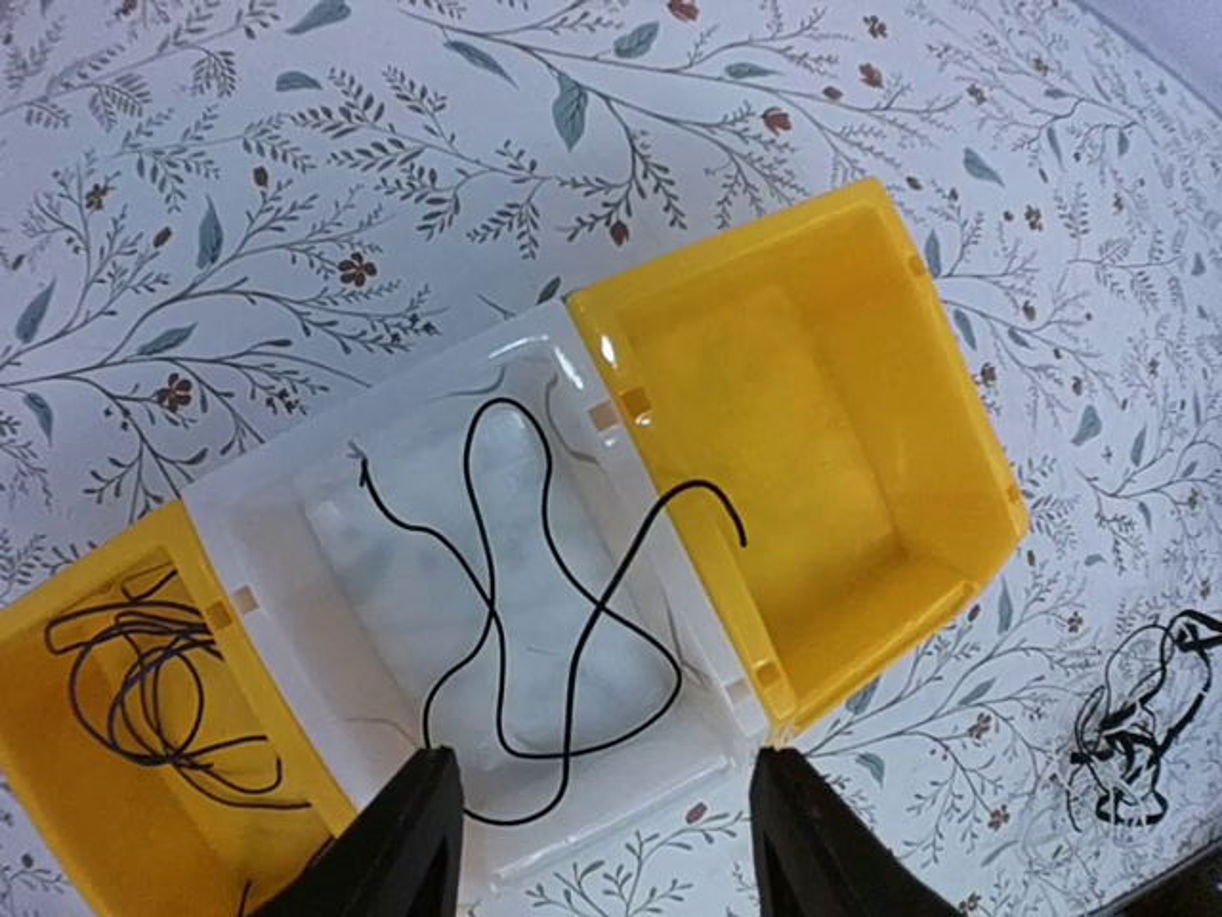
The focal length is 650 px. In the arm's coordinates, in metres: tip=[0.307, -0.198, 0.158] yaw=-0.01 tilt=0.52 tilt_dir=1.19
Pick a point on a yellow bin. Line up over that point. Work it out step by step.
Yellow bin: pixel (783, 363)
Spot straight below the gripper: (526, 599)
Offset right in the image ≈ 0.107 m
Offset up in the image ≈ 0.094 m
Image right, in the arm's axes = (cos(yaw), sin(yaw)) = (cos(-0.01), sin(-0.01)) = (1.000, -0.010)
Image up, in the arm's axes = (-sin(yaw), cos(yaw)) = (0.010, 1.000)
Move = offset right × image right + offset up × image up = 0.107 × (1.000, -0.010) + 0.094 × (0.010, 1.000) = (0.108, 0.093) m
Goal = tip + move = (0.307, -0.198) + (0.108, 0.093) = (0.415, -0.105) m
Length of the move = √(0.108² + 0.093²) = 0.143 m
Lined up already (within 0.02 m)? 0.143 ≥ 0.02, so no
